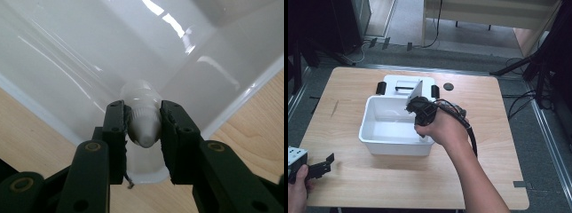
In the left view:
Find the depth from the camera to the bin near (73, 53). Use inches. ~8.5 inches
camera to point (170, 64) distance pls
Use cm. ~22.7 centimeters
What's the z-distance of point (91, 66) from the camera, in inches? ~8.7 inches
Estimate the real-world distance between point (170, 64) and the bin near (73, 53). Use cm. ~11.3 centimeters
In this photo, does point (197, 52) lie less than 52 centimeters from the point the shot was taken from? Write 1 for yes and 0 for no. 1
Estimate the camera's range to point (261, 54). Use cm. ~12.2 centimeters
